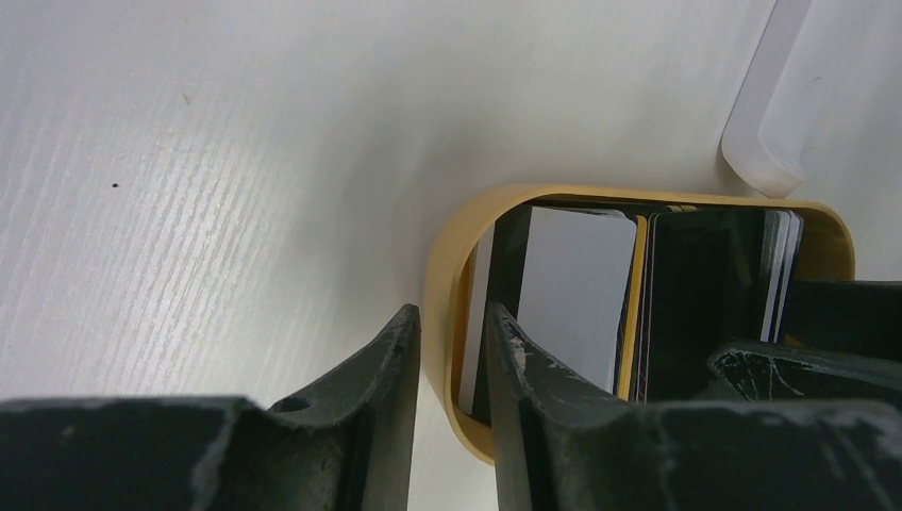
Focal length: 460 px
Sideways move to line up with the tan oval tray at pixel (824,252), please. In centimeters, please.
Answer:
16.9 centimetres right.
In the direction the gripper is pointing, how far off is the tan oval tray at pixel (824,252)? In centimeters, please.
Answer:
5.1 centimetres.
